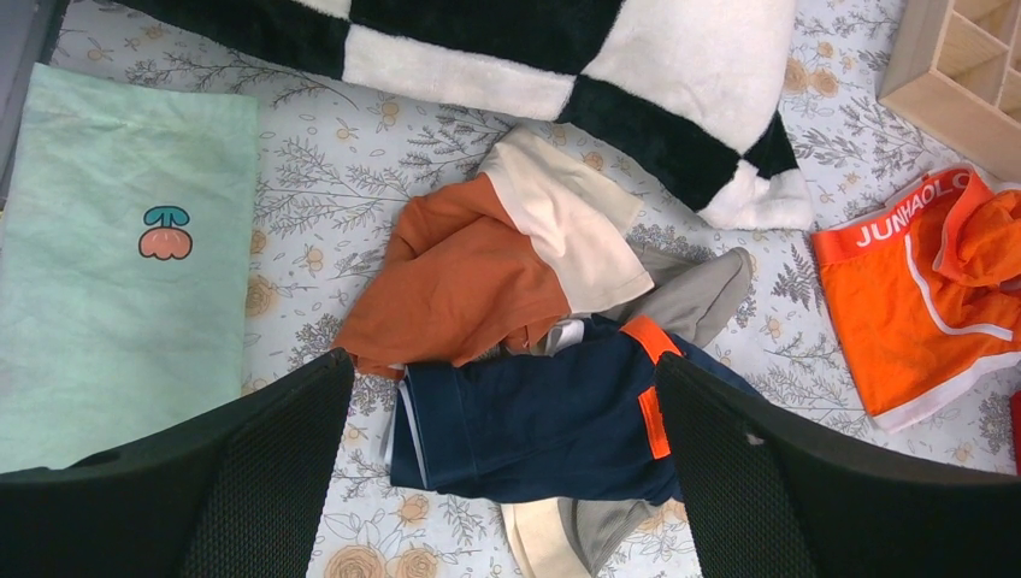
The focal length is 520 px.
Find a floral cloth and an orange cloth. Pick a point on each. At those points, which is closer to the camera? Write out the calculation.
Floral cloth: pixel (363, 147), depth ≈ 39.7 cm
Orange cloth: pixel (920, 265), depth ≈ 48.8 cm
Comparison: 39.7 < 48.8
Answer: floral cloth
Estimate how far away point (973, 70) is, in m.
0.526
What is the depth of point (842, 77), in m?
0.517
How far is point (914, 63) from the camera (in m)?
0.494
